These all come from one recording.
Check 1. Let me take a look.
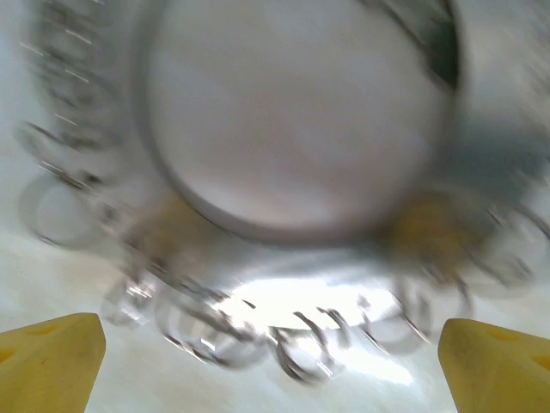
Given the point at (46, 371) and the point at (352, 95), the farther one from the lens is the point at (352, 95).
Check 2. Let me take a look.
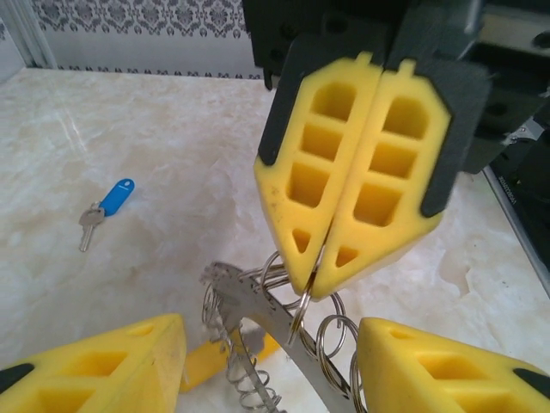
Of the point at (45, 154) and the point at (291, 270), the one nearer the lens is the point at (291, 270).
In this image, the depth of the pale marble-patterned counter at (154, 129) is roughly 45.4cm.
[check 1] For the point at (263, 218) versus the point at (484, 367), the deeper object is the point at (263, 218).
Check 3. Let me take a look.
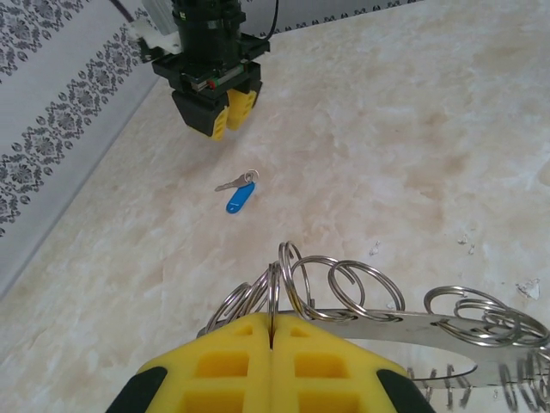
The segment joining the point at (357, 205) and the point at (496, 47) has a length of 27.0cm.
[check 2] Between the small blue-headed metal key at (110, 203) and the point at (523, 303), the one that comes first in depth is the point at (523, 303).
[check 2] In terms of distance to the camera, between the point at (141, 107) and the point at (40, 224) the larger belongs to the point at (141, 107).
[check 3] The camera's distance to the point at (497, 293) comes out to 24.9cm.
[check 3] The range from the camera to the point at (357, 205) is 34.1cm.
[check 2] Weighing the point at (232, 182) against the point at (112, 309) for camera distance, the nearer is the point at (112, 309).
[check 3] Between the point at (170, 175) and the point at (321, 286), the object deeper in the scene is the point at (170, 175).
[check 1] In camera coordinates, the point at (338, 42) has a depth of 9.1cm.
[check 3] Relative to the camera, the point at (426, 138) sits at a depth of 35.7cm.
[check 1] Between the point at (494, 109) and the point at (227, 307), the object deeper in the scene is the point at (227, 307).
